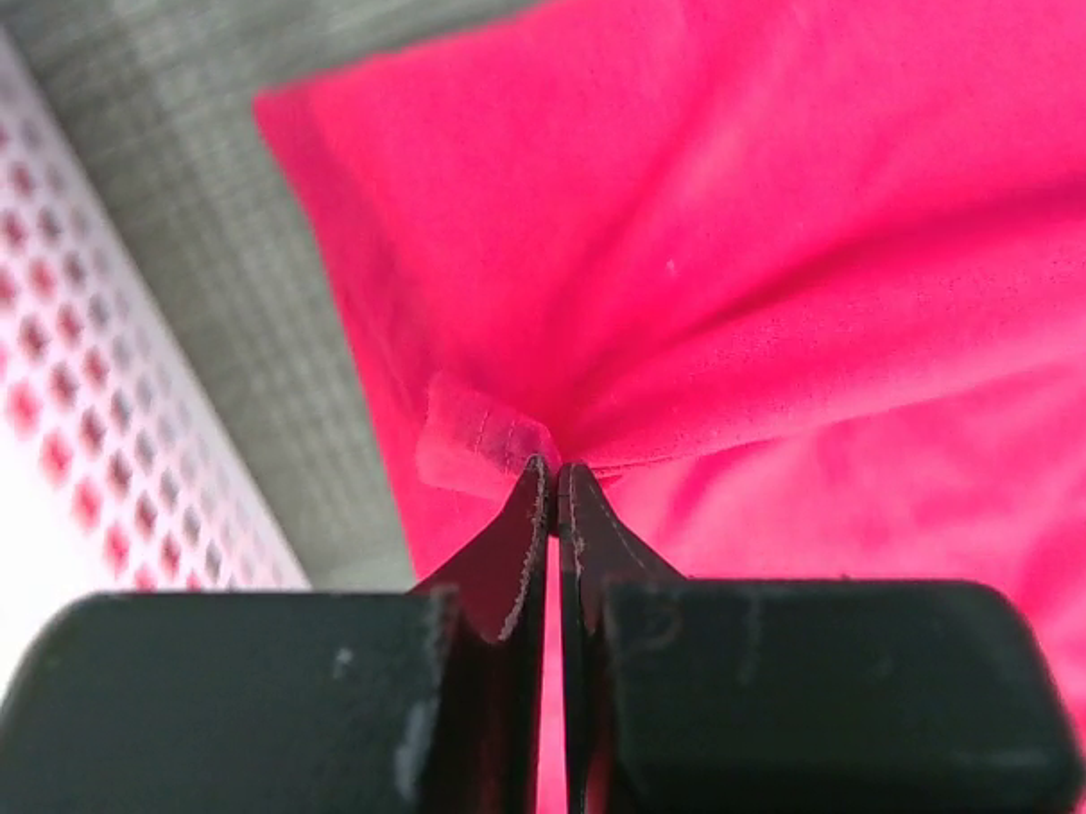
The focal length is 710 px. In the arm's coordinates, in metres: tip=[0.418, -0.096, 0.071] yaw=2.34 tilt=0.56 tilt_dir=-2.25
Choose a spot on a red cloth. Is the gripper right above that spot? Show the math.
Red cloth: pixel (771, 239)
Spot straight below the gripper: (574, 396)
Offset right in the image ≈ 0.050 m
Offset up in the image ≈ 0.043 m
Image right, in the arm's axes = (cos(yaw), sin(yaw)) = (cos(2.34), sin(2.34)) = (-0.696, 0.718)
Image up, in the arm's axes = (-sin(yaw), cos(yaw)) = (-0.718, -0.696)
Move = offset right · image right + offset up · image up = 0.050 · (-0.696, 0.718) + 0.043 · (-0.718, -0.696) = (-0.066, 0.006) m
Goal = tip + move = (0.418, -0.096) + (-0.066, 0.006) = (0.352, -0.090) m
Length of the move = √((-0.066)² + 0.006²) = 0.066 m
Lined up (within 0.02 m)? 0.066 ≥ 0.02, so no
